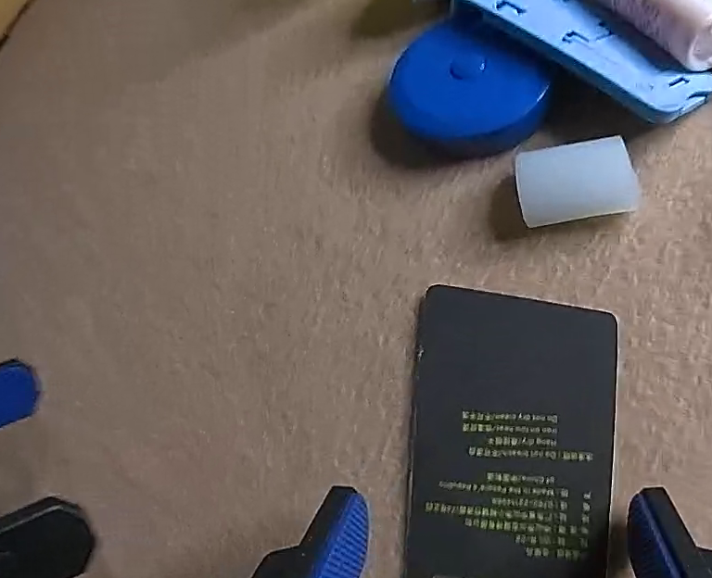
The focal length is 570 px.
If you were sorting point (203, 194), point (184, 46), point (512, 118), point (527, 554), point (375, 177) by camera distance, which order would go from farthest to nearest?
point (184, 46) → point (203, 194) → point (375, 177) → point (512, 118) → point (527, 554)

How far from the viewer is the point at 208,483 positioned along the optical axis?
0.165m

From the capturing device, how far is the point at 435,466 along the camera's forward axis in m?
0.135

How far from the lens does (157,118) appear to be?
9.37 inches

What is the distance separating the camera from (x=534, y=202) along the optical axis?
136mm

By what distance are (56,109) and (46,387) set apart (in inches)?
6.81

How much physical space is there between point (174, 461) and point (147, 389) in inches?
1.12

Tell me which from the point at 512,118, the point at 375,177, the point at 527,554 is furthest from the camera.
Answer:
the point at 375,177

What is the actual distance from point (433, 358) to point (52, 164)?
0.810ft

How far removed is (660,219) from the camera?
0.129m

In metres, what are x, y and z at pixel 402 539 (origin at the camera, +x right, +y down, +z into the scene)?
(0.010, 0.062, 0.133)

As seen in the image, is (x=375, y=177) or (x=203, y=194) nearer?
(x=375, y=177)

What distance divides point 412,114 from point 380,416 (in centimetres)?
8.4

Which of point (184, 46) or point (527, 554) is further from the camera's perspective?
point (184, 46)

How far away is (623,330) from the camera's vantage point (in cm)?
12.5

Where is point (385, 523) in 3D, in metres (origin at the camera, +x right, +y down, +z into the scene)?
(0.006, 0.059, 0.137)

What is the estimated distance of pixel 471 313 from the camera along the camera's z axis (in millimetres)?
143

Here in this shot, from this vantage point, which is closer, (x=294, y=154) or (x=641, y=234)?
(x=641, y=234)

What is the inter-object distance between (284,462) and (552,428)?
7.5 centimetres

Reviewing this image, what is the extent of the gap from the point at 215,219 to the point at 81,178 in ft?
0.356

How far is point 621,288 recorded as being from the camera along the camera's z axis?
0.420 ft

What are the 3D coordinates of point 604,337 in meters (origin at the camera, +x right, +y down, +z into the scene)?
(0.059, 0.011, 0.126)

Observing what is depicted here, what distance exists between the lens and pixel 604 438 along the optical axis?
0.119 meters
